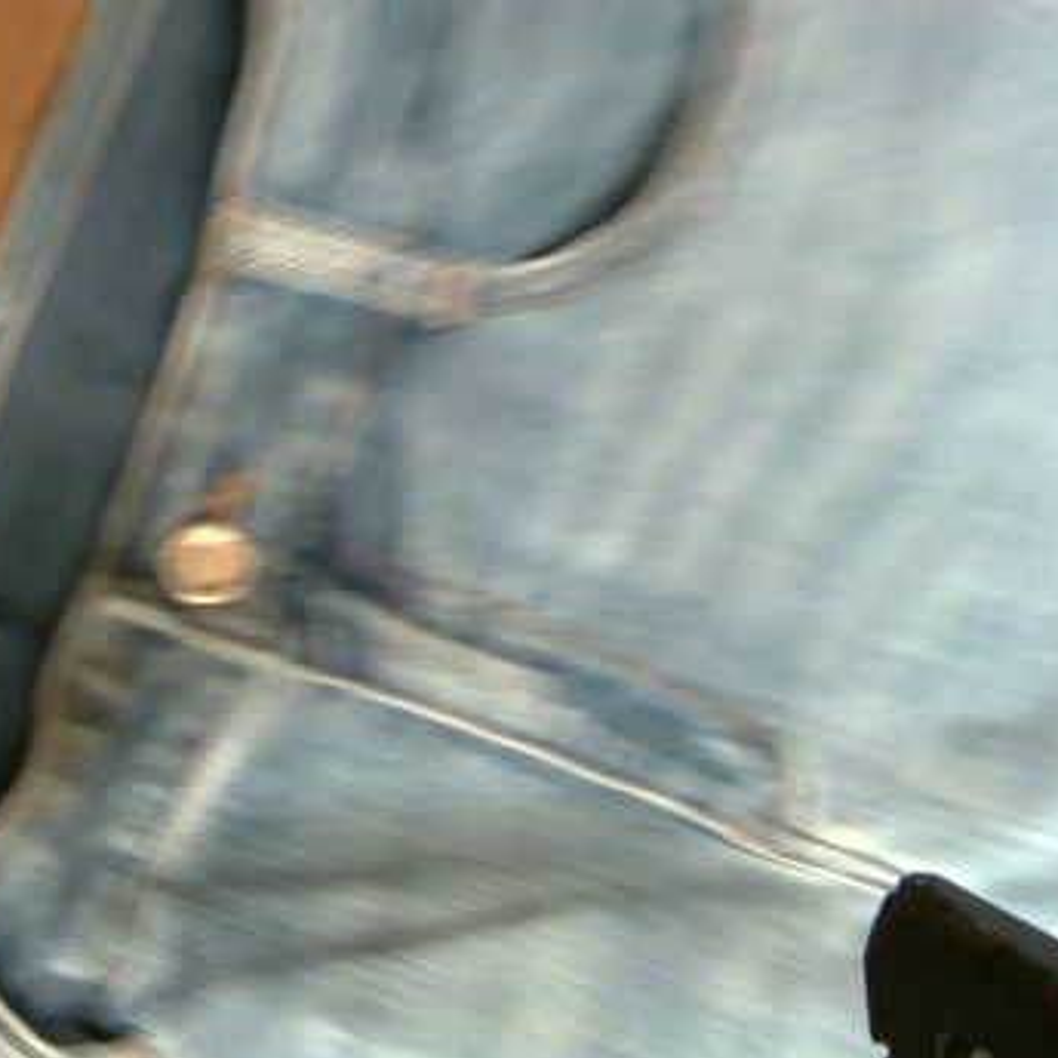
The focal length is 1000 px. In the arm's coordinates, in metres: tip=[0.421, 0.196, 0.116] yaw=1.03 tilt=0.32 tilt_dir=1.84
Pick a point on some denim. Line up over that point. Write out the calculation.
Denim: at (776, 358)
Where the gripper would land: (277, 581)
Offset right in the picture ≈ 0.114 m
Offset up in the picture ≈ 0.047 m
Picture right, in the arm's axes = (cos(yaw), sin(yaw)) = (cos(1.03), sin(1.03)) = (0.515, 0.857)
Picture up, in the arm's axes = (-sin(yaw), cos(yaw)) = (-0.857, 0.515)
Move = offset right × picture right + offset up × picture up = 0.114 × (0.515, 0.857) + 0.047 × (-0.857, 0.515) = (0.018, 0.122) m
Target = tip + move = (0.421, 0.196) + (0.018, 0.122) = (0.439, 0.318) m
Length of the move = √(0.018² + 0.122²) = 0.123 m
Lined up before moving (within 0.02 m)? 0.123 ≥ 0.02, so no
